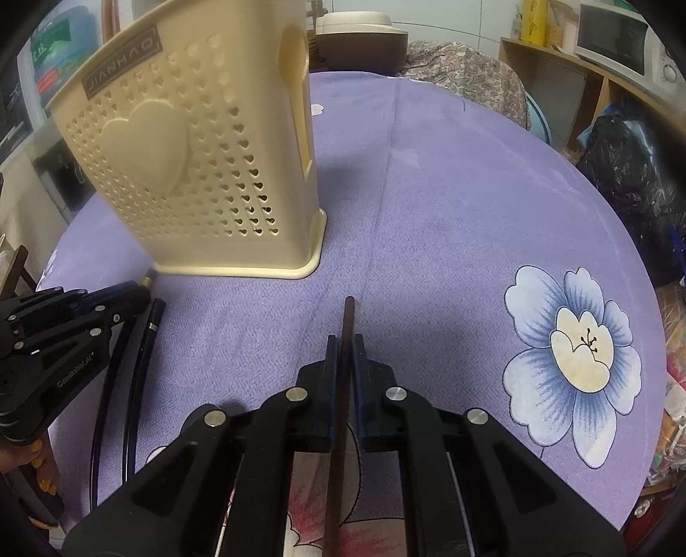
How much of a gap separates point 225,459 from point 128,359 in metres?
0.13

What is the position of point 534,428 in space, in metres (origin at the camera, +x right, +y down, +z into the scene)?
(0.099, 0.078, 0.092)

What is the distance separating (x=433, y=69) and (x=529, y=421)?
2.432ft

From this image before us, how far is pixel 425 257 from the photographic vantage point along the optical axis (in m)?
0.16

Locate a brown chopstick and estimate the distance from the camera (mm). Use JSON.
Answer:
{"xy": [346, 326], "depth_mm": 135}

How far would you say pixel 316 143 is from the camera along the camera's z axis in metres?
0.26

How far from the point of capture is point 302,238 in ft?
0.46

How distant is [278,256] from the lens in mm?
144

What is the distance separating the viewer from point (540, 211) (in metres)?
0.18

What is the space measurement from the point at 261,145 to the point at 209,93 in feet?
0.10

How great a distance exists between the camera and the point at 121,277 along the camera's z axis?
16.7 centimetres

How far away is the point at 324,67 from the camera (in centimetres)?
58.5

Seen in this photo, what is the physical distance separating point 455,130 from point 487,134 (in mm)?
46

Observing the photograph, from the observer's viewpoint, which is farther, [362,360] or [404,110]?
[404,110]

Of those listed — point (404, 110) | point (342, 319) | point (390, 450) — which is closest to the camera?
point (390, 450)

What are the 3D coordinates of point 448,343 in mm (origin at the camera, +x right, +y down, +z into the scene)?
(54, 35, 126)

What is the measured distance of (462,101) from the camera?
13.13 inches

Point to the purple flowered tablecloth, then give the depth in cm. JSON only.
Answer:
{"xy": [450, 206], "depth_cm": 18.6}
